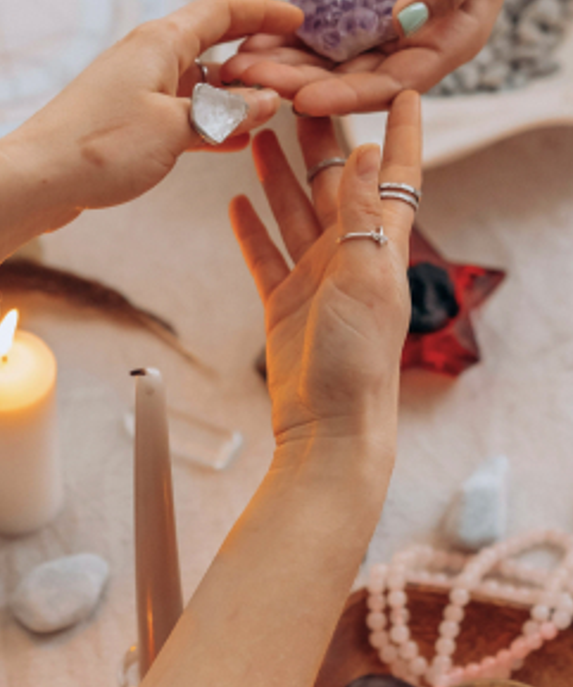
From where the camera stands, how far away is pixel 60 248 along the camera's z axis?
1.06m

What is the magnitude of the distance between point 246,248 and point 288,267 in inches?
1.3

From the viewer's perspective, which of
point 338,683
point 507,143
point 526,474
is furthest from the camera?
point 507,143

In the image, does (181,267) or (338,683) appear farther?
(181,267)

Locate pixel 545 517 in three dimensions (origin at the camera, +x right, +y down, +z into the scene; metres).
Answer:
(0.18, 0.12, 0.92)

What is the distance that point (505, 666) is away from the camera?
2.63 ft

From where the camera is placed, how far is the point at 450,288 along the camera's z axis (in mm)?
964

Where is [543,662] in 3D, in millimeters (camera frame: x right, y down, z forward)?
(161, 199, 809)

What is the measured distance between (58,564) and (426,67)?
44 cm

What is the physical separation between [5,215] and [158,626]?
0.84ft

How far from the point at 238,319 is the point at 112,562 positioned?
9.3 inches

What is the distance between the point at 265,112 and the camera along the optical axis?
32.4 inches

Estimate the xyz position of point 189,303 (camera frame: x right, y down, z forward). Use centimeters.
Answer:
(-8, -3, 104)

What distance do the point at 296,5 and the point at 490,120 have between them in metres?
0.22

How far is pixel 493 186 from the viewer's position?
3.72 feet

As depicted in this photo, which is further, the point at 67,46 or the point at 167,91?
the point at 67,46

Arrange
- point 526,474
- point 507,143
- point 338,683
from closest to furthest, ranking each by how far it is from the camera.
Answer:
point 338,683 < point 526,474 < point 507,143

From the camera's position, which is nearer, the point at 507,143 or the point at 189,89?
the point at 189,89

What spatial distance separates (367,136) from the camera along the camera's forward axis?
3.39ft

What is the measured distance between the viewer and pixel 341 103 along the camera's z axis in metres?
0.88

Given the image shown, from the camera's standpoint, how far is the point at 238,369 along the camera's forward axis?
0.99 metres

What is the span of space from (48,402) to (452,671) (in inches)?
12.2

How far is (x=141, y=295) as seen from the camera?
1043 millimetres
